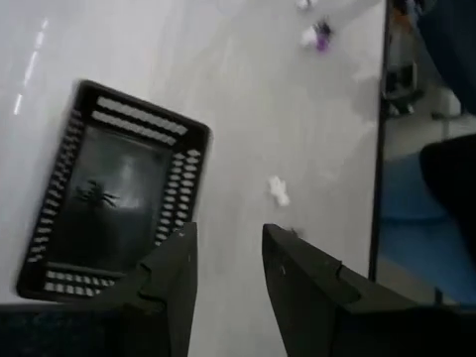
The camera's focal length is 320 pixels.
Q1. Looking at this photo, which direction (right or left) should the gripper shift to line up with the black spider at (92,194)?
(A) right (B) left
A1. B

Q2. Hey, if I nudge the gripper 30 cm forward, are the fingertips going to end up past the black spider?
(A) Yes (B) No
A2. A

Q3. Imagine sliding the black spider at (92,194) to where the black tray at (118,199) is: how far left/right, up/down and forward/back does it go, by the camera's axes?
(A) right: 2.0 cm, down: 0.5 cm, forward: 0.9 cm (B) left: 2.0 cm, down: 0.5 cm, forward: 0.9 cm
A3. A

